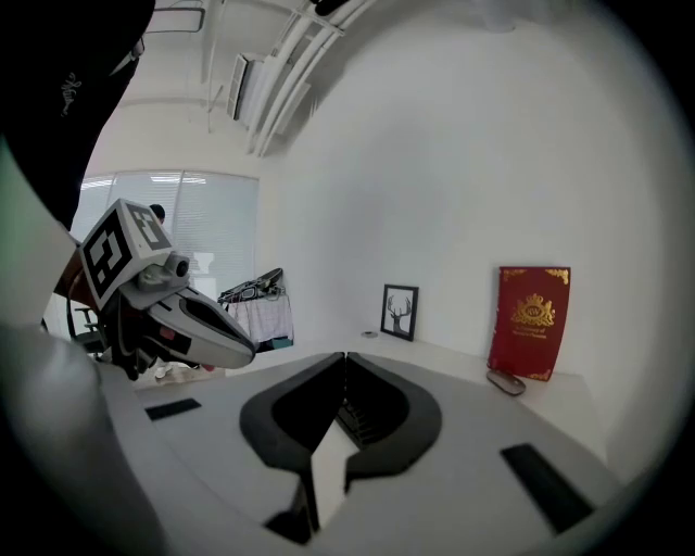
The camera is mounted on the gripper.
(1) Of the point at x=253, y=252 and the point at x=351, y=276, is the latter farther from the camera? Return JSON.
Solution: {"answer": false}
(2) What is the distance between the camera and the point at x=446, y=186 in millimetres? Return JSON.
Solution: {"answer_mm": 467}
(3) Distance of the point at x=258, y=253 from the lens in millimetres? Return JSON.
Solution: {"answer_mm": 2160}
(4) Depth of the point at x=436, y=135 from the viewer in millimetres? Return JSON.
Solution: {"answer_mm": 463}
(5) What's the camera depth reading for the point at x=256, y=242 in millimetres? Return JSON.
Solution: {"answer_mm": 2163}
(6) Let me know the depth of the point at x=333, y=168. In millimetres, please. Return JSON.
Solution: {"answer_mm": 1006}
